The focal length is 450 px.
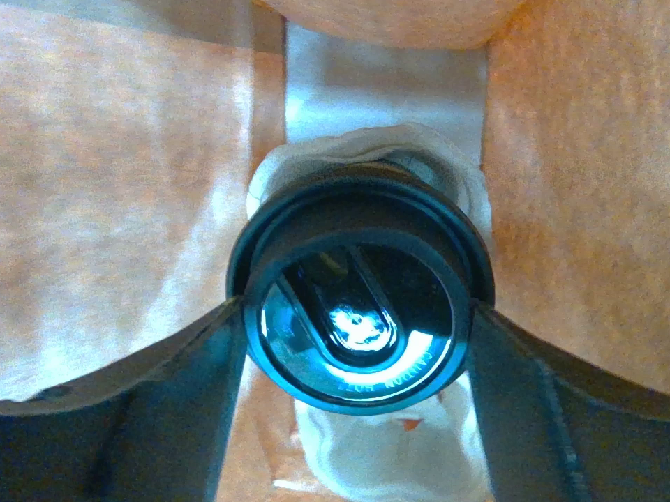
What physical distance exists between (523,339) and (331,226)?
6.0 cm

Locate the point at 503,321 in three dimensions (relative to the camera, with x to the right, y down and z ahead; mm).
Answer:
(45, 19, 119)

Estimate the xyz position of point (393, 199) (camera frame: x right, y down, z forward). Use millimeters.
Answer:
(19, -16, 142)

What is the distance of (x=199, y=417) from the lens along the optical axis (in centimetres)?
10.4

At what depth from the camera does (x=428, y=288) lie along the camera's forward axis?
0.137 meters

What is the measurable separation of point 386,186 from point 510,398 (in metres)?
0.072

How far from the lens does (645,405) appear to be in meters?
0.065

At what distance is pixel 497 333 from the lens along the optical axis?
11.3 cm

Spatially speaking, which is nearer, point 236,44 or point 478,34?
point 478,34

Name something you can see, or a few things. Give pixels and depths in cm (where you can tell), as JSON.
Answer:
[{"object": "brown paper bag", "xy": [63, 209]}, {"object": "takeout coffee", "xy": [356, 298], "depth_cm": 14.2}]

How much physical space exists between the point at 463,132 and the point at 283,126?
9.9 centimetres

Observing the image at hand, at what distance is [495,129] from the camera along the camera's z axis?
217mm

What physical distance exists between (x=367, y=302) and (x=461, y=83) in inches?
5.65

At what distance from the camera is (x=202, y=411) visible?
4.18 inches

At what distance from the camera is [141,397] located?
0.078m

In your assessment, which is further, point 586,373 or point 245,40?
point 245,40

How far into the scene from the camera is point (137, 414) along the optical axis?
0.076m

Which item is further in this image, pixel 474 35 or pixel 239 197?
pixel 239 197
